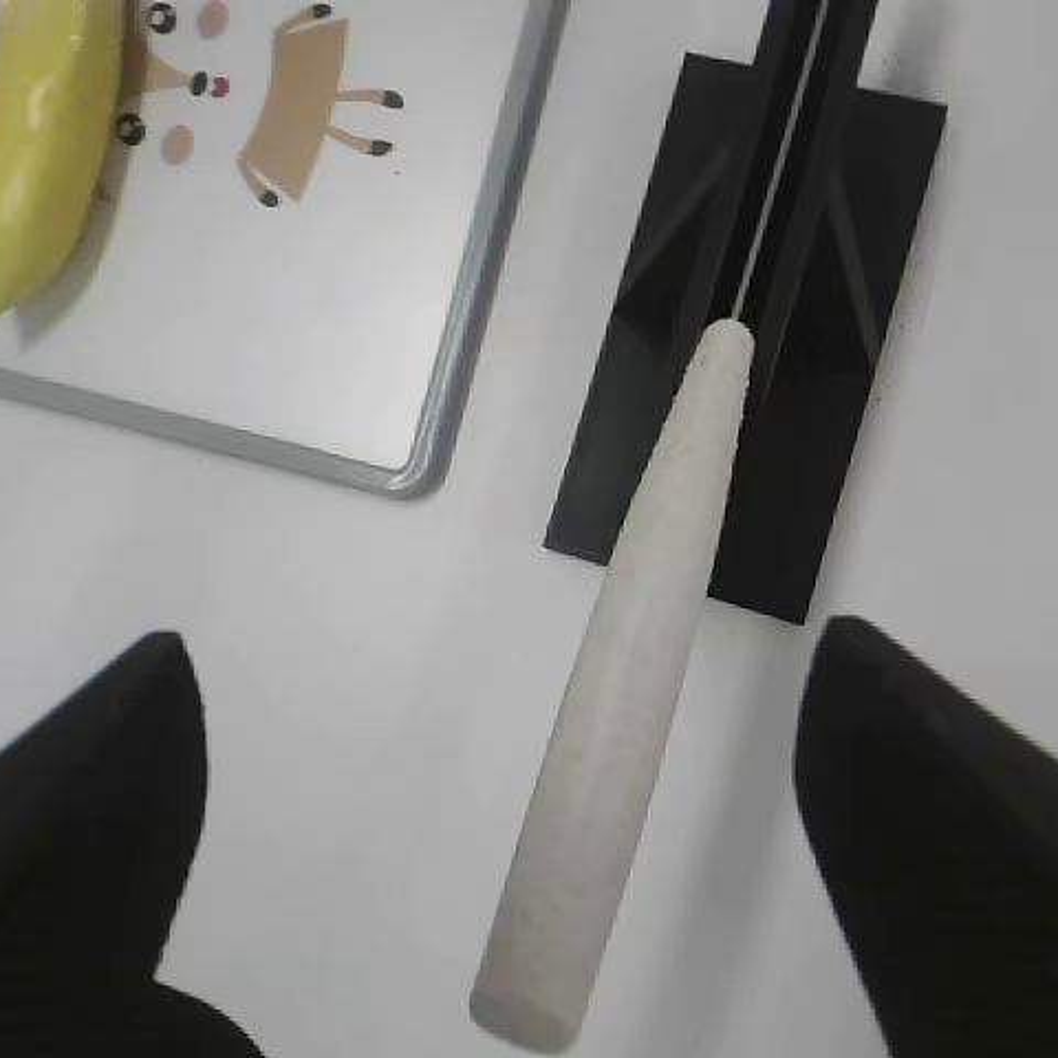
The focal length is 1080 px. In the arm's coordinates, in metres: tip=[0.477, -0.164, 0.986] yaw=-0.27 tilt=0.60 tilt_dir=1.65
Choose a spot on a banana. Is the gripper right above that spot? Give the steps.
Banana: pixel (34, 164)
Going straight down, the gripper lands at: (576, 687)
Offset right in the picture ≈ -0.172 m
Offset up in the picture ≈ 0.146 m
Picture right, in the arm's axes = (cos(yaw), sin(yaw)) = (cos(-0.27), sin(-0.27)) = (0.964, -0.267)
Picture up, in the arm's axes = (-sin(yaw), cos(yaw)) = (0.267, 0.964)
Move = offset right × picture right + offset up × picture up = -0.172 × (0.964, -0.267) + 0.146 × (0.267, 0.964) = (-0.127, 0.187) m
Goal = tip + move = (0.477, -0.164) + (-0.127, 0.187) = (0.350, 0.023) m
Length of the move = √((-0.127)² + 0.187²) = 0.226 m
Lined up (within 0.02 m)? 0.226 ≥ 0.02, so no
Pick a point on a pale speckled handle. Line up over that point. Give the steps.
Pale speckled handle: pixel (587, 814)
Going straight down, the gripper lands at: (576, 687)
Offset right in the picture ≈ 0.002 m
Offset up in the picture ≈ -0.019 m
Picture right, in the arm's axes = (cos(yaw), sin(yaw)) = (cos(-0.27), sin(-0.27)) = (0.964, -0.267)
Picture up, in the arm's axes = (-sin(yaw), cos(yaw)) = (0.267, 0.964)
Move = offset right × picture right + offset up × picture up = 0.002 × (0.964, -0.267) + (-0.019) × (0.267, 0.964) = (-0.003, -0.019) m
Goal = tip + move = (0.477, -0.164) + (-0.003, -0.019) = (0.474, -0.183) m
Length of the move = √((-0.003)² + (-0.019)²) = 0.019 m
Lined up before moving (within 0.02 m)? 0.019 < 0.02, so yes
